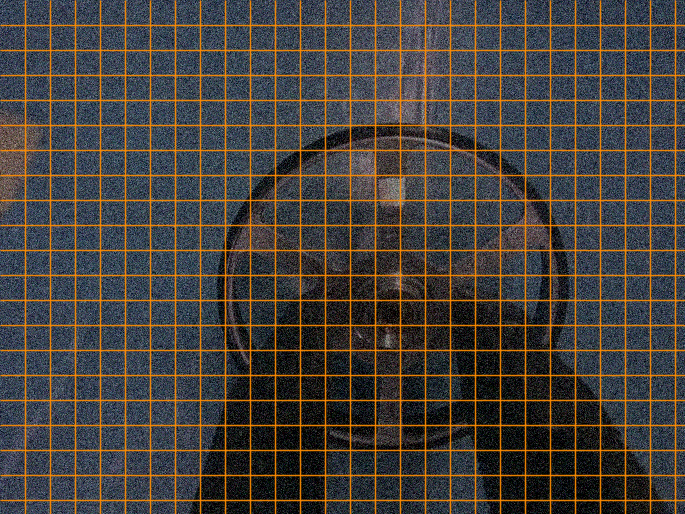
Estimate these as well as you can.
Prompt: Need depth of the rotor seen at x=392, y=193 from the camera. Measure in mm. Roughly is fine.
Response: 90 mm

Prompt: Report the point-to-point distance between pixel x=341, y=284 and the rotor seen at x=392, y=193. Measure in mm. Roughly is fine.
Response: 23 mm

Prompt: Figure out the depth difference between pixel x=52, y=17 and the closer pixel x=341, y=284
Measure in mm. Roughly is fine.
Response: 54 mm

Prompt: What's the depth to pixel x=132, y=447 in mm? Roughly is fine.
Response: 137 mm

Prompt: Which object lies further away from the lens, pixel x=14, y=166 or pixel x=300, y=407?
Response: Pixel x=14, y=166

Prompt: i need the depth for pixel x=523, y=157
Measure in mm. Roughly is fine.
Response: 154 mm

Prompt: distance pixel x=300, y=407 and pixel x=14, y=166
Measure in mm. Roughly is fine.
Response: 147 mm

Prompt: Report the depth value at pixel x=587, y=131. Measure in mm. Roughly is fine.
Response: 156 mm

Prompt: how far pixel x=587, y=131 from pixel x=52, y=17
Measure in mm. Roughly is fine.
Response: 200 mm

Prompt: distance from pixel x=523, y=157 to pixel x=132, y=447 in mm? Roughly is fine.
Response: 170 mm

